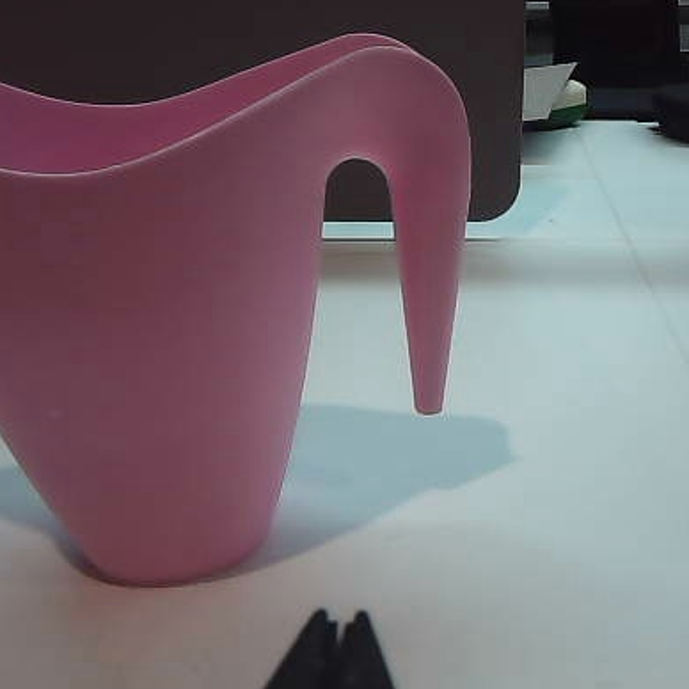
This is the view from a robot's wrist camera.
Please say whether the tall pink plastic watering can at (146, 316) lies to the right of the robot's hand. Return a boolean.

False

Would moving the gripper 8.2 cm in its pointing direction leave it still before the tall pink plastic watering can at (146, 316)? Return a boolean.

True

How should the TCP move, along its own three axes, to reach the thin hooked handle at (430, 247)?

Right: 0.8 cm; down: 5.8 cm; forward: 23.2 cm

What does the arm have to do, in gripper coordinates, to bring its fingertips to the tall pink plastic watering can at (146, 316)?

Left: 8.5 cm; down: 5.3 cm; forward: 16.6 cm

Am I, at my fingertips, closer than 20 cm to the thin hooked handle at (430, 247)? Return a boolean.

False

